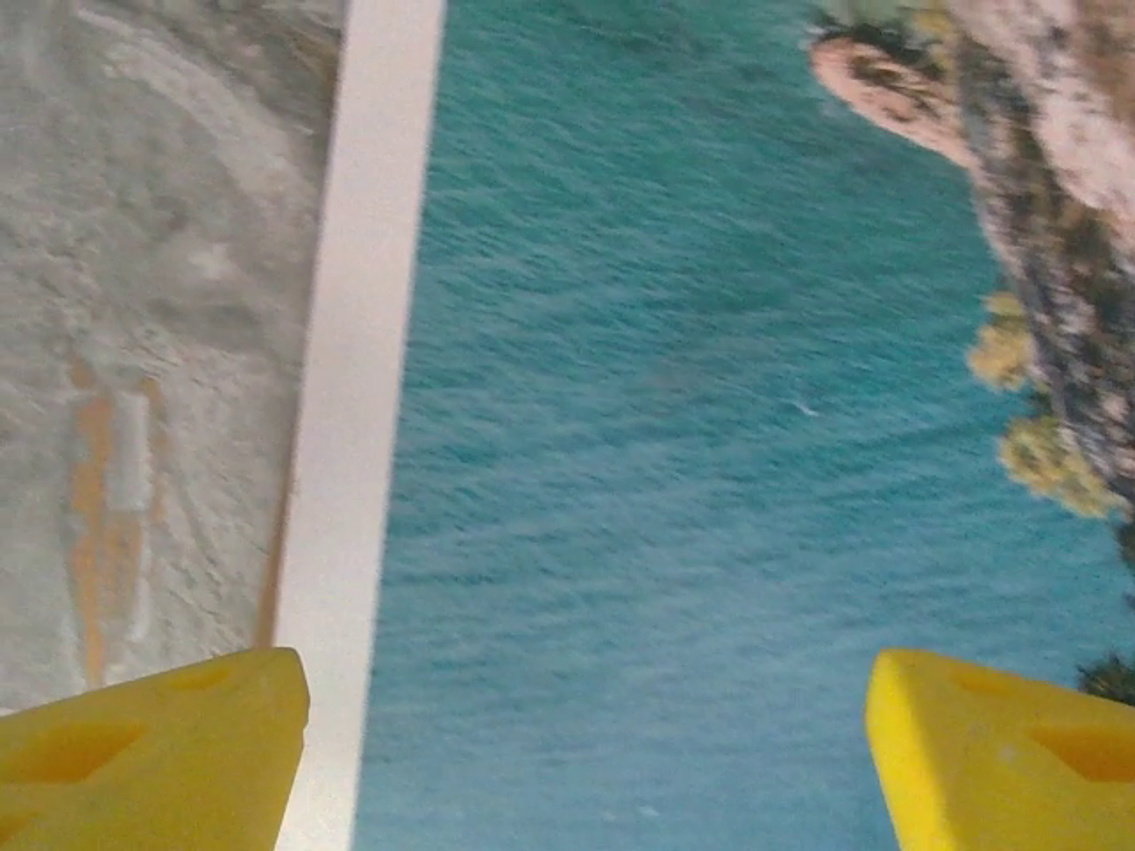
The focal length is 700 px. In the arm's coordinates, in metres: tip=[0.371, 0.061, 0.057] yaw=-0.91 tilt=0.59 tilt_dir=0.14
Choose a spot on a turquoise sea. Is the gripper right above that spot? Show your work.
Turquoise sea: at (710, 355)
Where the gripper would land: (520, 625)
Offset right in the image ≈ 0.038 m
Offset up in the image ≈ 0.053 m
Image right, in the arm's axes = (cos(yaw), sin(yaw)) = (cos(-0.91), sin(-0.91)) = (0.614, -0.790)
Image up, in the arm's axes = (-sin(yaw), cos(yaw)) = (0.790, 0.614)
Move = offset right × image right + offset up × image up = 0.038 × (0.614, -0.790) + 0.053 × (0.790, 0.614) = (0.065, 0.003) m
Target = tip + move = (0.371, 0.061) + (0.065, 0.003) = (0.436, 0.064) m
Distance to move = √(0.065² + 0.003²) = 0.065 m
Lined up (within 0.02 m)? 0.065 ≥ 0.02, so no
